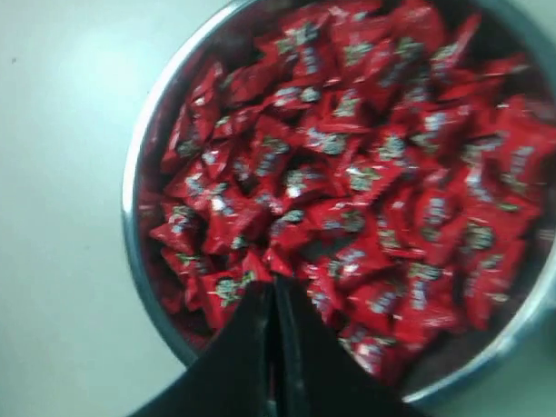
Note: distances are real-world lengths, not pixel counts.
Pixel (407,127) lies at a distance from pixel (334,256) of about 3.1 in.
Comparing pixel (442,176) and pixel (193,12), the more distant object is pixel (193,12).
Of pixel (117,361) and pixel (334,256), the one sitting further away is pixel (117,361).
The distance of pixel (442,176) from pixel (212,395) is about 7.5 in.
